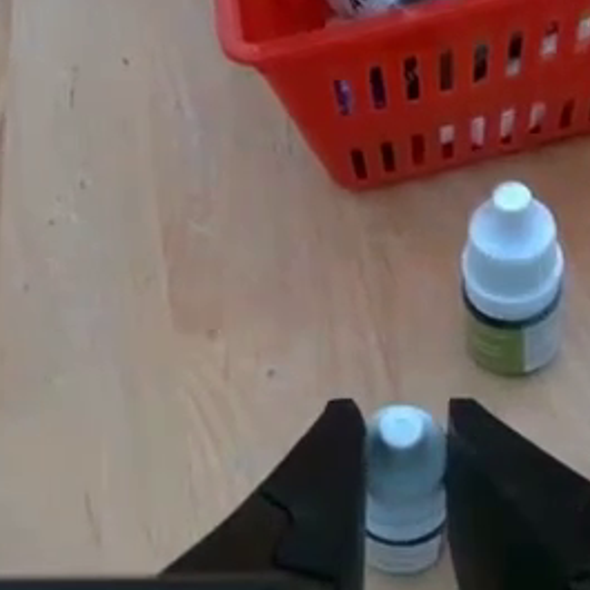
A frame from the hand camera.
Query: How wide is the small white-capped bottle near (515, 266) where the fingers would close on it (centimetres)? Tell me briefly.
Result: The small white-capped bottle near (515, 266) is approximately 1.8 centimetres in width.
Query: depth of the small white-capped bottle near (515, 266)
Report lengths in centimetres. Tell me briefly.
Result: Looking through the camera, the small white-capped bottle near (515, 266) is about 12.4 centimetres away.
